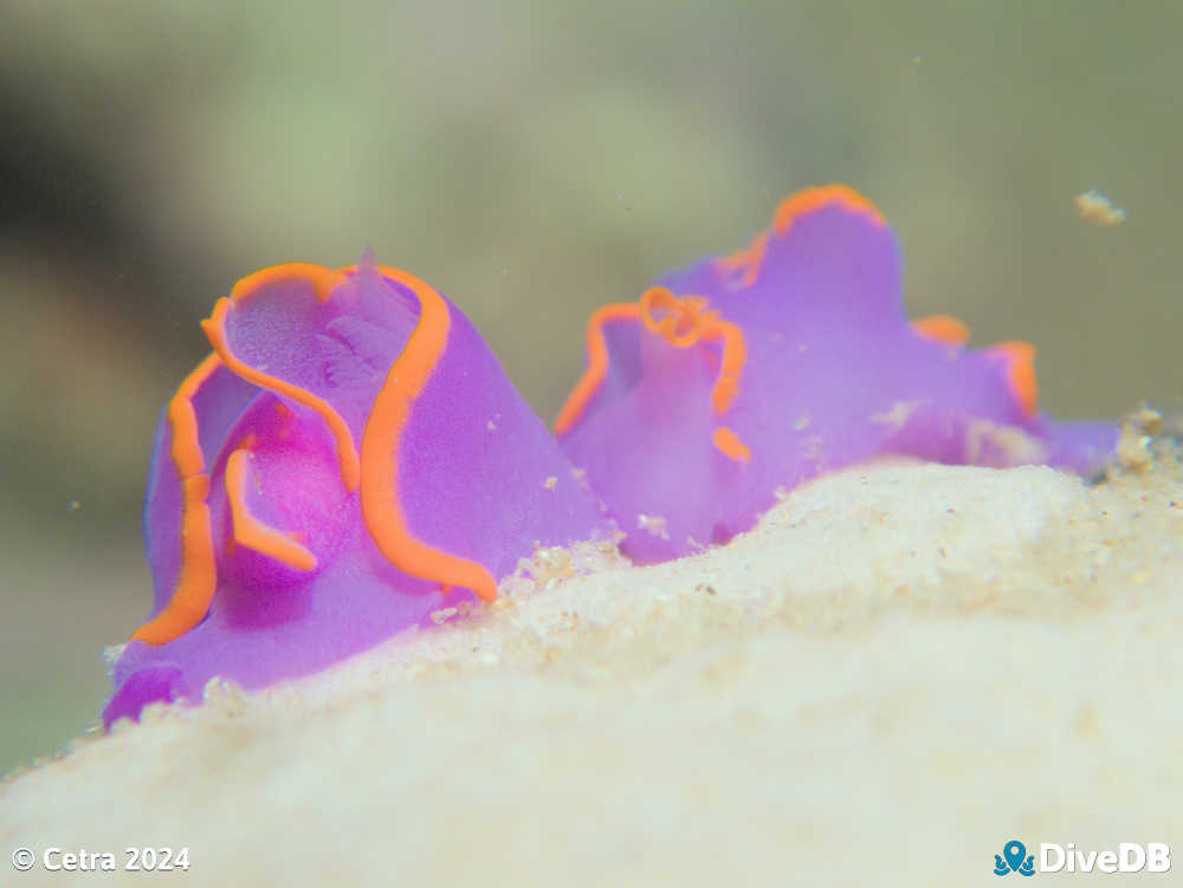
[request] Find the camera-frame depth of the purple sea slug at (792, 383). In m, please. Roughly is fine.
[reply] 0.04 m
